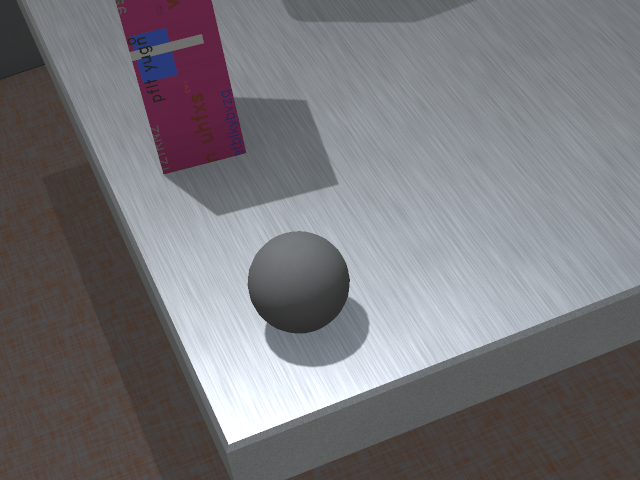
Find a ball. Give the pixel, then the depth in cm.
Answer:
(298, 282), 57.7 cm

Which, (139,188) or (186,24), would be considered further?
(139,188)

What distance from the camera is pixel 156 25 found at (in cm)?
64.3

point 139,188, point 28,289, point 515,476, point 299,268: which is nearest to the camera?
point 299,268

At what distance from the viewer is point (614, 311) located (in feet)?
1.960

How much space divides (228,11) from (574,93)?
0.639ft

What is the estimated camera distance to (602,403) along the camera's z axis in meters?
1.649

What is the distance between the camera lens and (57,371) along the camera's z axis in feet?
5.937

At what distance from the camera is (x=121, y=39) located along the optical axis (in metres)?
0.783

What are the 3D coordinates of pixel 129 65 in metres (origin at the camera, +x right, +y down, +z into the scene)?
(-0.095, -0.087, 0.764)

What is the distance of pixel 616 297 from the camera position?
1.951 feet

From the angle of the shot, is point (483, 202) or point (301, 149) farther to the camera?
point (301, 149)

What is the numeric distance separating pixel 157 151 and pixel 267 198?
5.6cm

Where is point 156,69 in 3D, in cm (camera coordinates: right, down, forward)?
(-7.0, -7.3, 65.7)

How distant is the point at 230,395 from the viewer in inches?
23.02

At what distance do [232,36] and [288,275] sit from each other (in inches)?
8.94

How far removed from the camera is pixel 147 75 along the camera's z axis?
65.8 centimetres

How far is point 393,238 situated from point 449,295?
43 mm
